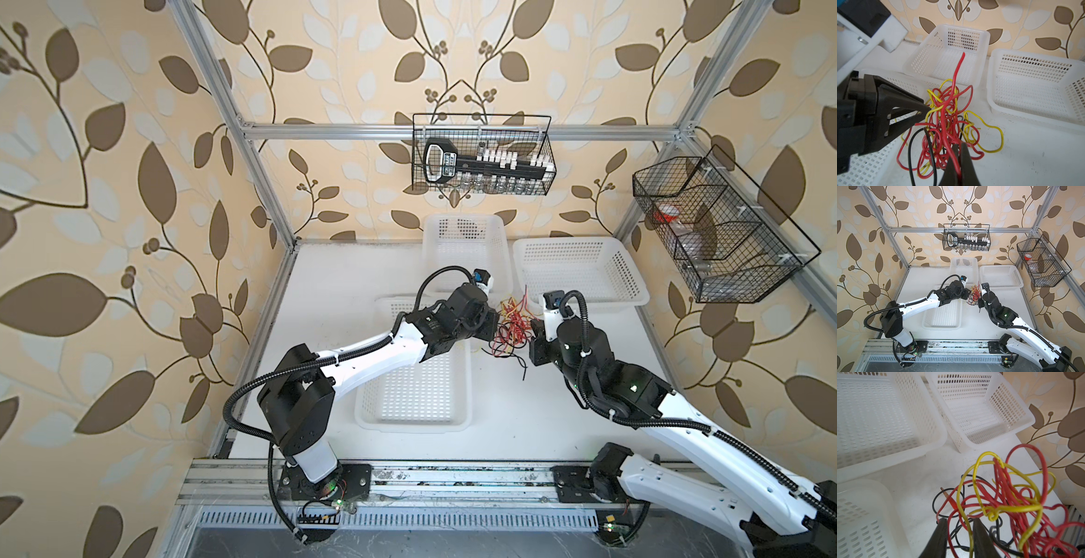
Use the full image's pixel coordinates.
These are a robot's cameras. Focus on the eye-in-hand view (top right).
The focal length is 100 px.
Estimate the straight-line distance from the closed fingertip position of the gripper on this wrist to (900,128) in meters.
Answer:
0.086

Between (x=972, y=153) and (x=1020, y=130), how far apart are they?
175mm

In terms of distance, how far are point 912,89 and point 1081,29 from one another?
2.185 feet

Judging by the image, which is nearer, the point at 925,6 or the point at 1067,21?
the point at 1067,21

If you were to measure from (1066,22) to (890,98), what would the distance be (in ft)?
2.036

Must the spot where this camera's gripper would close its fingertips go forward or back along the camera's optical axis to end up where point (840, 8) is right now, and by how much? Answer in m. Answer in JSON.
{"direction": "back", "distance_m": 0.022}

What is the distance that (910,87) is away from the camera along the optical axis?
1.079 feet

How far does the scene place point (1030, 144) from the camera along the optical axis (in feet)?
1.065

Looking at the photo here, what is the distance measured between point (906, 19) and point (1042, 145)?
2.589 feet

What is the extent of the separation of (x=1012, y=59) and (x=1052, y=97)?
0.206 metres

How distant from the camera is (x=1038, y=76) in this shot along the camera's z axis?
17.37 inches

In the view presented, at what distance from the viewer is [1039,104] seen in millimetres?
396

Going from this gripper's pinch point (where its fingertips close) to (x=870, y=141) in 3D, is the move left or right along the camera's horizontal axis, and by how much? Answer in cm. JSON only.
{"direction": "left", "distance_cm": 8.9}

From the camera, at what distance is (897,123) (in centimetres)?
13.7

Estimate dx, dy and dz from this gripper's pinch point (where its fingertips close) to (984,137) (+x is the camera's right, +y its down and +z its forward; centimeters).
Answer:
(7.4, 8.1, 23.6)

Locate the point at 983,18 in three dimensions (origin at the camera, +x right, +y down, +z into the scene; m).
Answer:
(0.101, -0.313, 0.463)

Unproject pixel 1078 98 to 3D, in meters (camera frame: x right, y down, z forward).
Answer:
(0.412, 0.018, 0.371)

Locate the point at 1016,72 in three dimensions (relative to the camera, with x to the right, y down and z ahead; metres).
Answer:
(0.240, -0.084, 0.451)

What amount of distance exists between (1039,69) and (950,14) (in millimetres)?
451

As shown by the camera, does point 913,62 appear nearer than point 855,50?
No

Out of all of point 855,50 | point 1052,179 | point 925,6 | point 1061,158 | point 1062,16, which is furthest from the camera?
point 925,6

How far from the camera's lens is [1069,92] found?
15.97 inches

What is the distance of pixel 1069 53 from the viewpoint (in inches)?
18.79

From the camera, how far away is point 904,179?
26.9 cm

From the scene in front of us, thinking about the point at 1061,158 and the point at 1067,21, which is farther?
the point at 1067,21

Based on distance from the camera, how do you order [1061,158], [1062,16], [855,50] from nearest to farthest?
[855,50], [1061,158], [1062,16]

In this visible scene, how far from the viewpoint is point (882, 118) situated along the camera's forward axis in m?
0.106
